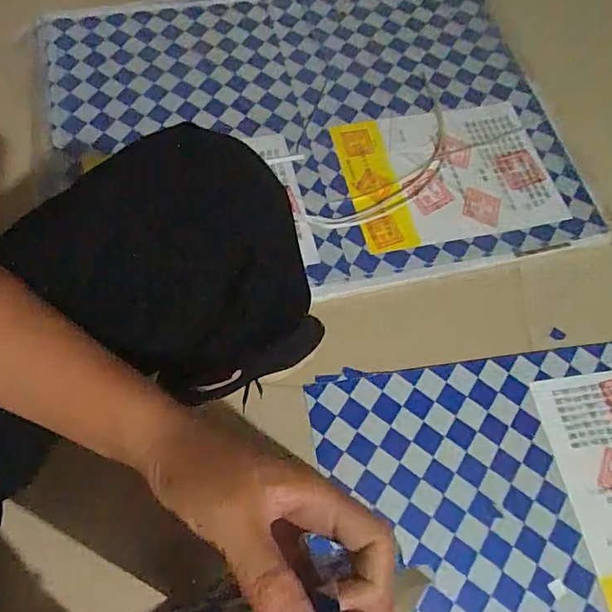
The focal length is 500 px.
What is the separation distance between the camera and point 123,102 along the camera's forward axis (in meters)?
0.903

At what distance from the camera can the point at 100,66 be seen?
92.2 centimetres

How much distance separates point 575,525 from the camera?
77.9cm

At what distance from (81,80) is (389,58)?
0.610 meters

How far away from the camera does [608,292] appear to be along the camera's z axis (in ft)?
3.305

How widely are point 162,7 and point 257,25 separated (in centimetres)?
19.7

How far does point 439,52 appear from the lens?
1.054m

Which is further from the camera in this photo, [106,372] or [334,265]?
[334,265]

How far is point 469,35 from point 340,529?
1123mm

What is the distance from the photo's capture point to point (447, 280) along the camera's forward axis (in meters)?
0.867

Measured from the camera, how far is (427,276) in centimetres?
86.2

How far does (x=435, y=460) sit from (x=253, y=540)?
0.600m

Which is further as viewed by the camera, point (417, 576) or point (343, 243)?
point (343, 243)

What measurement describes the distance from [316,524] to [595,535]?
2.279 feet

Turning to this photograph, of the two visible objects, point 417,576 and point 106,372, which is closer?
point 106,372

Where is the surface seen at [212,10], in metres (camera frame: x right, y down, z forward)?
(-0.196, -0.613, 1.008)

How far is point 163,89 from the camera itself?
3.032 ft

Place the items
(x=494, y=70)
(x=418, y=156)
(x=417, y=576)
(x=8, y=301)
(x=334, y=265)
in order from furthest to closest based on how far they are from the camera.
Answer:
1. (x=494, y=70)
2. (x=418, y=156)
3. (x=334, y=265)
4. (x=417, y=576)
5. (x=8, y=301)

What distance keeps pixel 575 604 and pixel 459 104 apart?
84.2cm

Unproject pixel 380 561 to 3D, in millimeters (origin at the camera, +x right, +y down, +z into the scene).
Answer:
(32, 118, 243)

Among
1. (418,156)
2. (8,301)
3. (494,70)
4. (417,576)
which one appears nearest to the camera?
(8,301)

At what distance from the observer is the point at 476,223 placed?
90.9cm

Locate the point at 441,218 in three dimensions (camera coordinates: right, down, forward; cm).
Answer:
(22.4, -15.2, 90.2)
